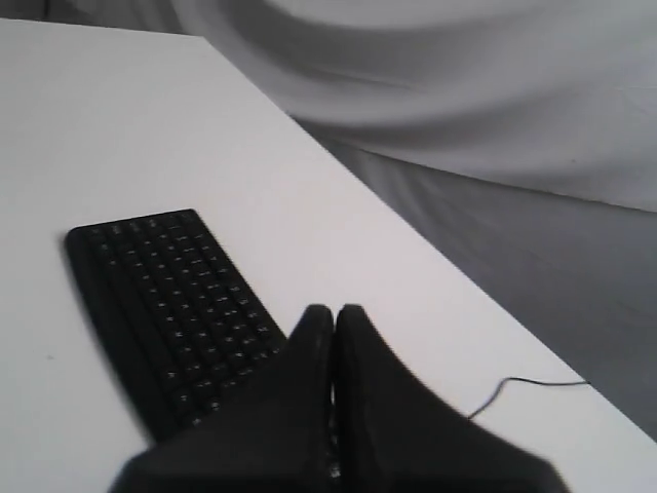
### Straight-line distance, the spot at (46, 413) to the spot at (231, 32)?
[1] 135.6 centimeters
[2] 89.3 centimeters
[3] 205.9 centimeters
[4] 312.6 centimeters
[1]

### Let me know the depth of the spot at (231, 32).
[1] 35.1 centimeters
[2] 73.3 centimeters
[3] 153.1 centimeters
[3]

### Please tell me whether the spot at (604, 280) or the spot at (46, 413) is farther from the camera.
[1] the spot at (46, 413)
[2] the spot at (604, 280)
[2]

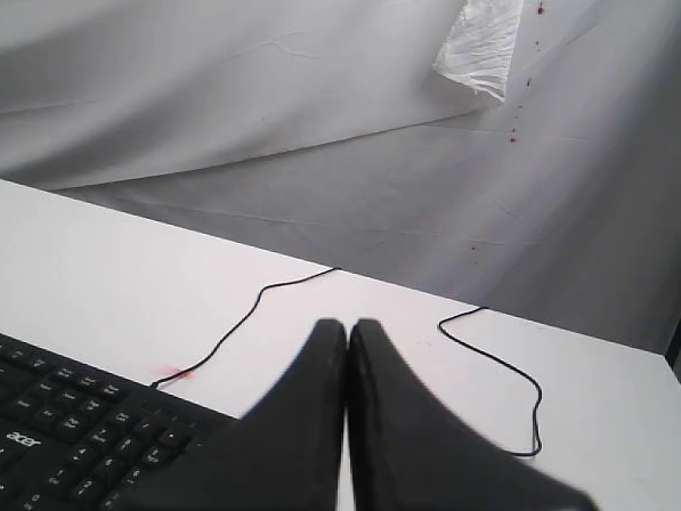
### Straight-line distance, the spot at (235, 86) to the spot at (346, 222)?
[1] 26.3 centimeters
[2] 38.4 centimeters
[2]

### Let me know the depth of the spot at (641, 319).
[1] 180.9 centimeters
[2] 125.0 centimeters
[2]

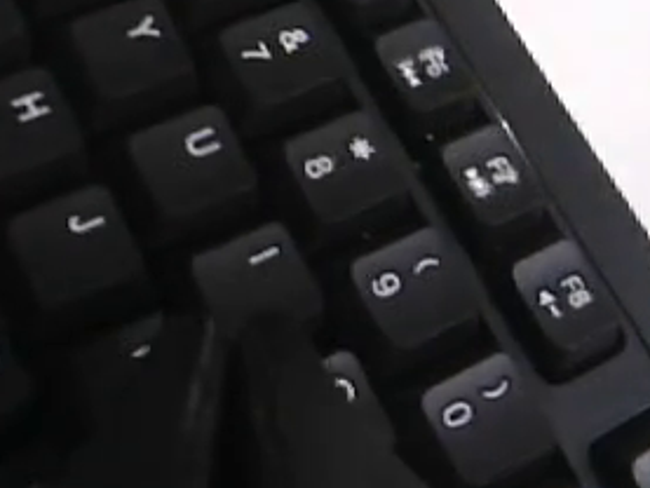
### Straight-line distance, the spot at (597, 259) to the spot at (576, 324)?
1.2 centimeters

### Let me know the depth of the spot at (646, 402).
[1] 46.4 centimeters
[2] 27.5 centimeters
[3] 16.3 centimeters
[3]

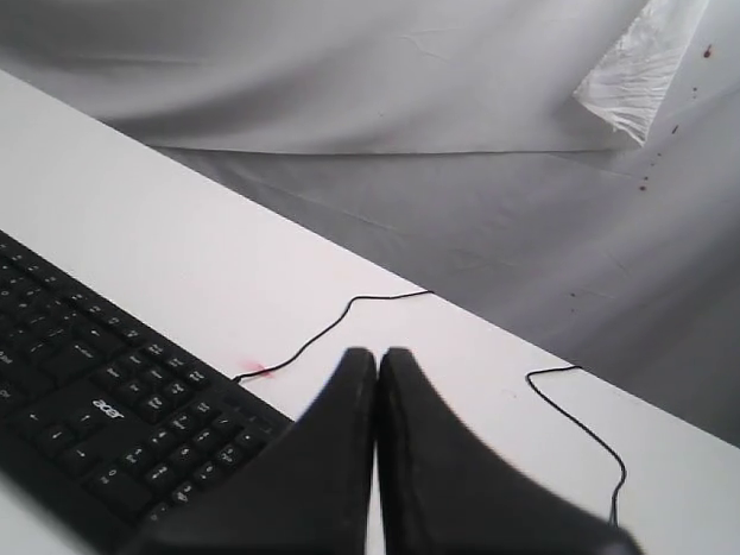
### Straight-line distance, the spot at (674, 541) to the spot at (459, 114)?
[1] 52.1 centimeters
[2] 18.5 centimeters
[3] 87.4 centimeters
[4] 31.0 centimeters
[3]

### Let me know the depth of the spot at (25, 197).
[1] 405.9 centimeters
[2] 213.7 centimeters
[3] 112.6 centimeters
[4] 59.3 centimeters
[4]

